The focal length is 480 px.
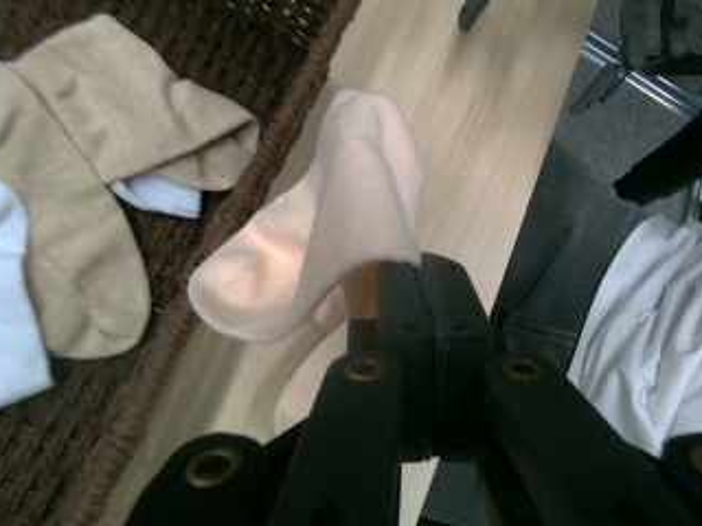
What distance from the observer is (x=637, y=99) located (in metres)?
1.13

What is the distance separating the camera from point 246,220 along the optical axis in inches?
7.54

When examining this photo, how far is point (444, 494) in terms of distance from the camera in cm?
38.8

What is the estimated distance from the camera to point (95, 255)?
10.12 inches

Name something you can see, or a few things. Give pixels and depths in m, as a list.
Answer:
- tan sock [71,165]: 0.253 m

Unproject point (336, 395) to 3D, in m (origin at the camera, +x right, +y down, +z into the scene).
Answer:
(-0.002, 0.018, 0.066)

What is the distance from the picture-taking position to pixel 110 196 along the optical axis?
0.26 m

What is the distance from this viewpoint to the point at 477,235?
332 millimetres

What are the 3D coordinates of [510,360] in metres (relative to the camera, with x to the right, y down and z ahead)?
(0.025, 0.015, 0.073)

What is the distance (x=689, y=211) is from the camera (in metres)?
1.13

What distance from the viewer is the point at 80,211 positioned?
256 mm

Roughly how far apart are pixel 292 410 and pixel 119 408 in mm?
92

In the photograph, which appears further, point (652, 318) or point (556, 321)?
point (556, 321)

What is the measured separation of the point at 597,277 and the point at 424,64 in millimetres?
241

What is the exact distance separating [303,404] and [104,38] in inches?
8.88

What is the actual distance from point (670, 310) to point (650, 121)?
3.226 feet

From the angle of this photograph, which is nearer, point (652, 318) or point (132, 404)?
point (132, 404)

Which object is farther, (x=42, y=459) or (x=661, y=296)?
(x=661, y=296)
